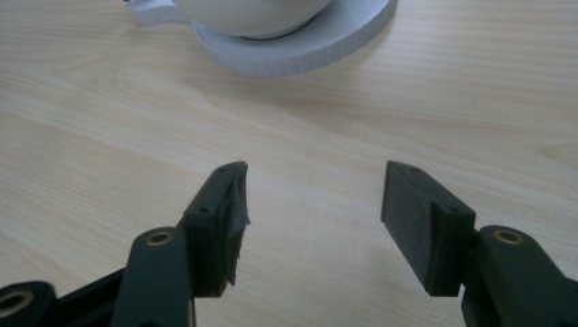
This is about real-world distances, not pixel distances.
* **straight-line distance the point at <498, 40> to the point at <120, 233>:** 0.258 metres.
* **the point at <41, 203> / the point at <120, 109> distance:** 0.085 metres.
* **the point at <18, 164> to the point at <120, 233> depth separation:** 0.053 metres.
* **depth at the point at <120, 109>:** 0.231 metres.
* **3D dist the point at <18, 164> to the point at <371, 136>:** 0.262 metres.
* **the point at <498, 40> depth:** 0.183 metres.
